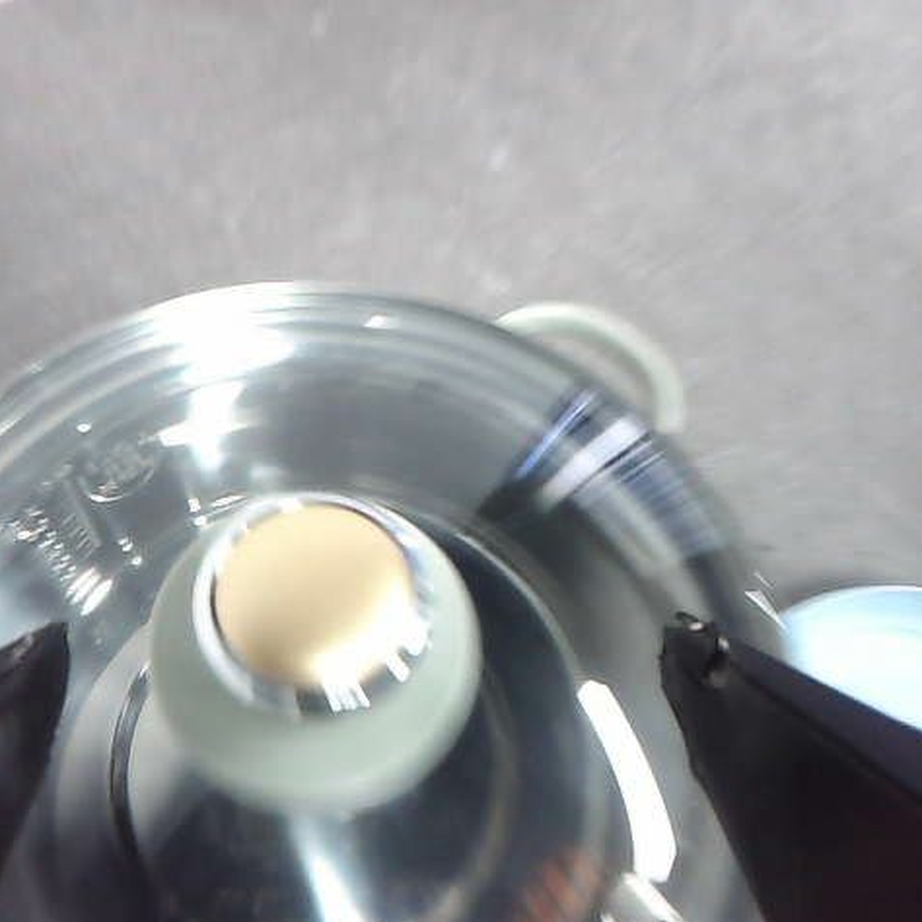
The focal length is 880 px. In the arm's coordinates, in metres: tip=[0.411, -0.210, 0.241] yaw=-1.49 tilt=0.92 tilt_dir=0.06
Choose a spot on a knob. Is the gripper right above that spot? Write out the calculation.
Knob: pixel (314, 638)
Going straight down, the gripper lands at: (364, 739)
Error right in the image ≈ -0.010 m
Error up in the image ≈ 0.015 m
Image right, in the arm's axes = (cos(yaw), sin(yaw)) = (cos(-1.49), sin(-1.49)) = (0.081, -0.997)
Image up, in the arm's axes = (-sin(yaw), cos(yaw)) = (0.997, 0.081)
Move = error right · image right + error up · image up = -0.010 · (0.081, -0.997) + 0.015 · (0.997, 0.081) = (0.014, 0.011) m
New position = tip + move = (0.411, -0.210) + (0.014, 0.011) = (0.425, -0.199) m
Distance to move = √(0.014² + 0.011²) = 0.018 m
Lined up (within 0.02 m)? 0.018 < 0.02, so yes
